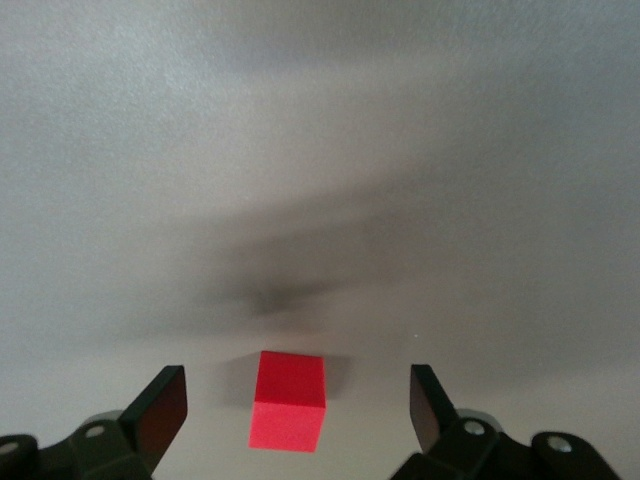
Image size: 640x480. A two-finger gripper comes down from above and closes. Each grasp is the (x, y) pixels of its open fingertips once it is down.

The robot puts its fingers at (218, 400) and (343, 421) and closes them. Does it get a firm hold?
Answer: Yes

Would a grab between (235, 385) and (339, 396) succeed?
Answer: Yes

